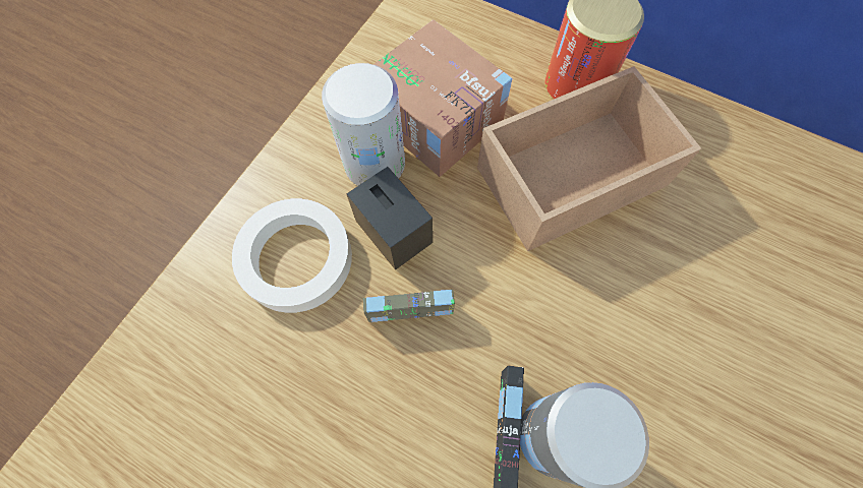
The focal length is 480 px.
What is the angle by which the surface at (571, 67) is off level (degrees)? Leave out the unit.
90
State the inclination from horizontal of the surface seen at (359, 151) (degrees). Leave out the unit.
90
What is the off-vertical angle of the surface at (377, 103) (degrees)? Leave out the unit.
90
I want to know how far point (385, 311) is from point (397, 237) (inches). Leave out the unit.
3
